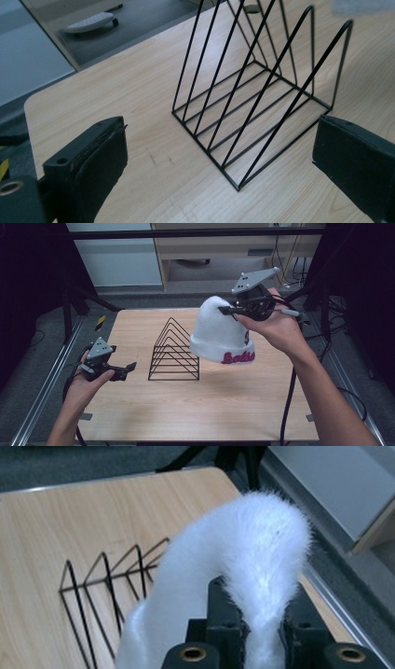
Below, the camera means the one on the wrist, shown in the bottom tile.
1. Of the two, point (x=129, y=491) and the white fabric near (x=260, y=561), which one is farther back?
point (x=129, y=491)
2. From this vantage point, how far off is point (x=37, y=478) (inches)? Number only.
57.8
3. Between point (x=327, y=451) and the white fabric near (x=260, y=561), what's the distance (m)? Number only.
1.620
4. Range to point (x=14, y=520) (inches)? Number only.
21.2
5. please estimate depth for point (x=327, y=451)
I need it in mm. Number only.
1533
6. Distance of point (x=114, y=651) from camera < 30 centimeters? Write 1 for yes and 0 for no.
0
